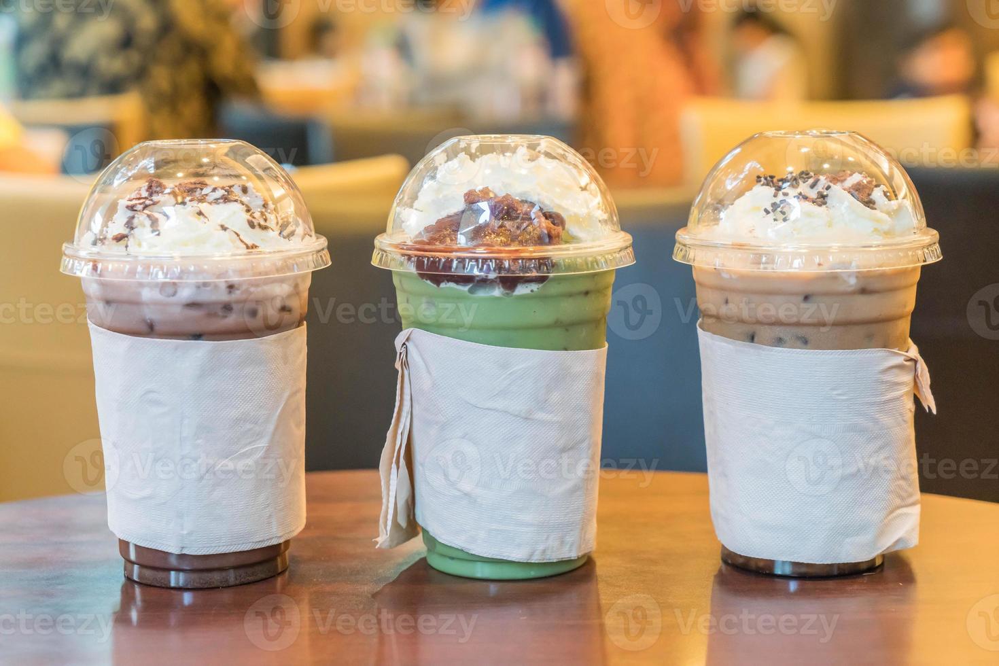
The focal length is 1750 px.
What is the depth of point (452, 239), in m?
0.668
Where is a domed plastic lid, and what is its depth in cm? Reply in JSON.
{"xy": [194, 218], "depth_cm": 66.3}
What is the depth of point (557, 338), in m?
0.670
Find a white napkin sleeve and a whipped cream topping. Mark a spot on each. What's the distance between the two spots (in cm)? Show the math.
White napkin sleeve: at (812, 448), depth ~ 67.1 cm
Whipped cream topping: at (196, 221), depth ~ 66.2 cm
Offset in the image plane ~ 25.0 cm
Depth offset = 67.1 - 66.2 = 0.9 cm
Total distance = sqrt(offset in the image plane**2 + depth offset**2) = sqrt(25.0**2 + 0.9**2) = 25.0 cm
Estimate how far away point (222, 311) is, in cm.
66.0
